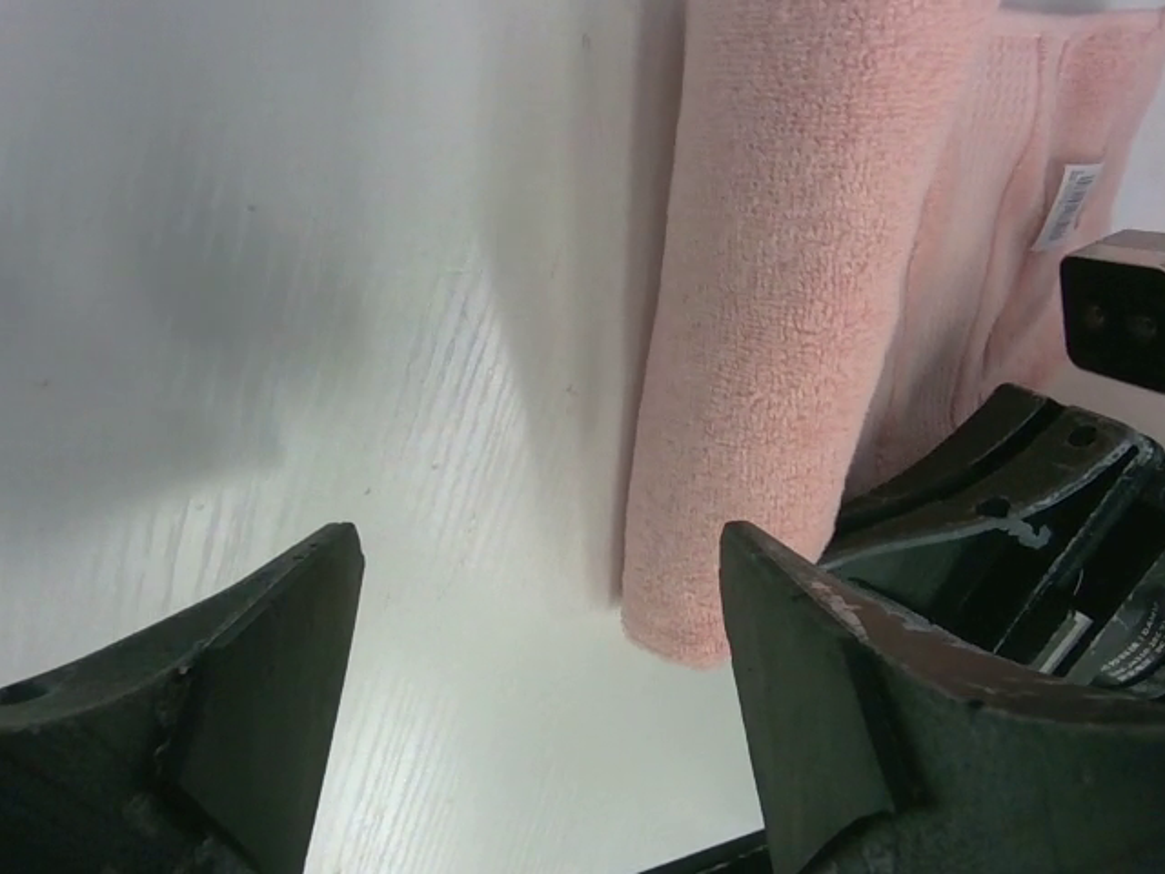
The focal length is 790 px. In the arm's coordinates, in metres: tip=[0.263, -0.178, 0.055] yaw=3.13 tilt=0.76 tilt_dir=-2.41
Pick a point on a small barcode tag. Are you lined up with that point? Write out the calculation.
Small barcode tag: at (1078, 177)
Spot straight below the gripper: (423, 456)
Error right in the image ≈ 0.269 m
Error up in the image ≈ 0.050 m
Image right, in the arm's axes = (cos(yaw), sin(yaw)) = (cos(3.13), sin(3.13)) = (-1.000, 0.012)
Image up, in the arm's axes = (-sin(yaw), cos(yaw)) = (-0.012, -1.000)
Move = error right × image right + error up × image up = 0.269 × (-1.000, 0.012) + 0.050 × (-0.012, -1.000) = (-0.270, -0.047) m
Target = tip + move = (0.263, -0.178) + (-0.270, -0.047) = (-0.007, -0.225) m
Length of the move = √((-0.270)² + (-0.047)²) = 0.274 m
Lined up (within 0.02 m)? 0.274 ≥ 0.02, so no
